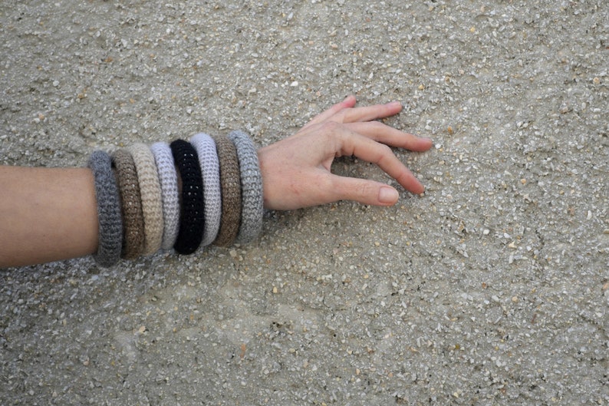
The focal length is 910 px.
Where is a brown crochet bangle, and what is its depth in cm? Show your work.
Location: (228, 192)
Edge pixels: (225, 136), (229, 244)
Span in the image = √((229 − 225)² + (244 − 136)²) = 108 px
Real span ≈ 8.8 cm
Distance from the camera = focal length × real span / span in the image = 910 × 8.8 / 108 = 74.1 cm
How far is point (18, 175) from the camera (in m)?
0.723
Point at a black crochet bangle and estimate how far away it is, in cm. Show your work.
Location: (189, 197)
Edge pixels: (185, 141), (191, 253)
Span in the image = √((191 − 185)² + (253 − 141)²) = 112 px
Real span ≈ 9.1 cm
Distance from the camera = focal length × real span / span in the image = 910 × 9.1 / 112 = 73.9 cm
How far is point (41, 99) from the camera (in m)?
0.861
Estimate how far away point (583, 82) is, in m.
0.810
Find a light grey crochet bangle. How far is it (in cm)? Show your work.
Location: (106, 210)
Edge pixels: (100, 150), (110, 265)
Span in the image = √((110 − 100)² + (265 − 150)²) = 115 px
Real span ≈ 9.1 cm
Distance from the camera = focal length × real span / span in the image = 910 × 9.1 / 115 = 72.0 cm
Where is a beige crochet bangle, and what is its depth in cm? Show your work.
Location: (149, 196)
Edge pixels: (142, 143), (156, 251)
Span in the image = √((156 − 142)² + (251 − 143)²) = 109 px
Real span ≈ 8.6 cm
Distance from the camera = focal length × real span / span in the image = 910 × 8.6 / 109 = 71.8 cm
